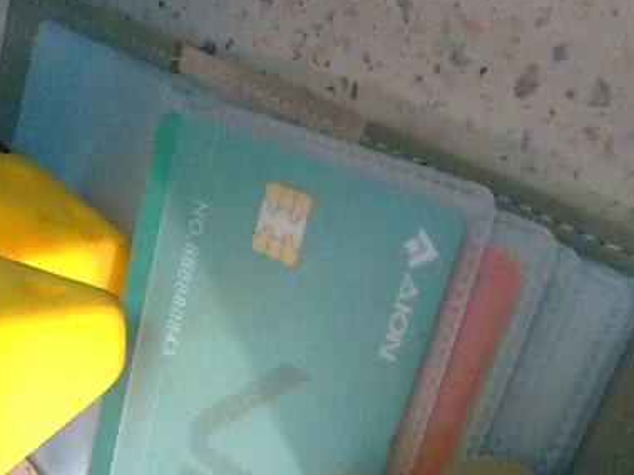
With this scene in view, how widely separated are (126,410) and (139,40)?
7.4 centimetres

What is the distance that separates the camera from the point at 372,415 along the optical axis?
89 millimetres

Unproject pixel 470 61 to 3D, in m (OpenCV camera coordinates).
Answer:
(0.022, -0.025, 0.093)

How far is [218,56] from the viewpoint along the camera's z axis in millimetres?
124

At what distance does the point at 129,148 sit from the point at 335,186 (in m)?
0.061

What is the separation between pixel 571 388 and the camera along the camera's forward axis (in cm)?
8.1

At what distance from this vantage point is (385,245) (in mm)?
87

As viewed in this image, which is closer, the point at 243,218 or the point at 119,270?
the point at 243,218

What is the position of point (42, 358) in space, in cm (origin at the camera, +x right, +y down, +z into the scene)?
(-4.0, 1.8, 9.5)

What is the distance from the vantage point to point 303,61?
11.1cm

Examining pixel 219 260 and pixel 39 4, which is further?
pixel 39 4

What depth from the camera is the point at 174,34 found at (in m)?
0.131

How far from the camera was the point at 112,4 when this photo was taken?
143 millimetres

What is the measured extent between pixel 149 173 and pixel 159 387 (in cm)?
3.6

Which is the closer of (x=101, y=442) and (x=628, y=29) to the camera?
(x=628, y=29)

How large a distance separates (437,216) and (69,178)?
0.096 meters

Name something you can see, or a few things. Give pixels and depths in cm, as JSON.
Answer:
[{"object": "teal credit card", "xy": [283, 345], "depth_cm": 9.6}, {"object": "red-orange card", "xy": [459, 362], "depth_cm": 8.3}]

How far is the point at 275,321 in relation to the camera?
9.7 centimetres
